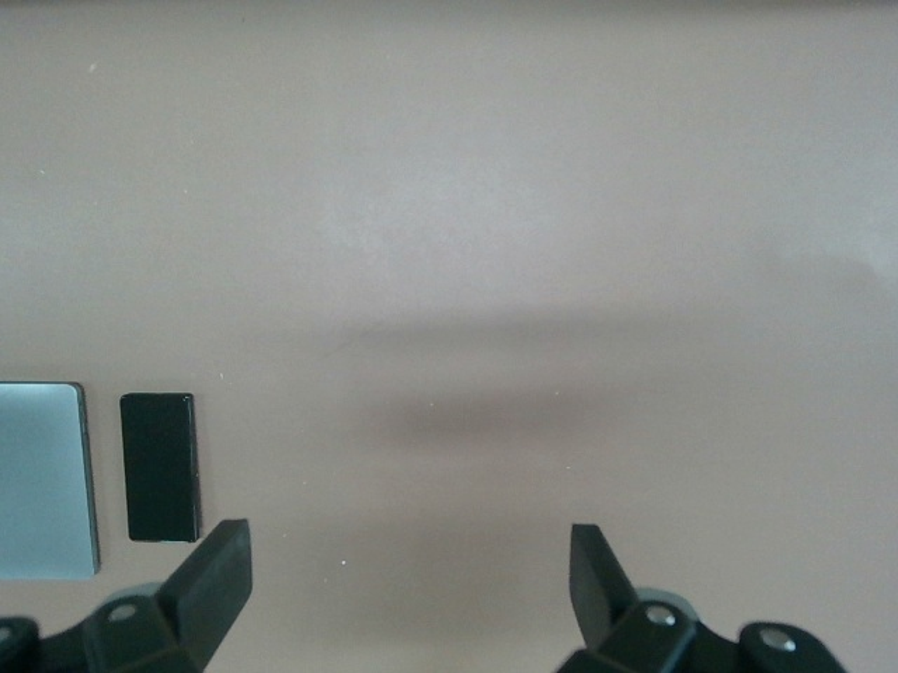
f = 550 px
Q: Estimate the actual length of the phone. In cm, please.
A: Around 15.6 cm
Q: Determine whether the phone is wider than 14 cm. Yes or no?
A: No
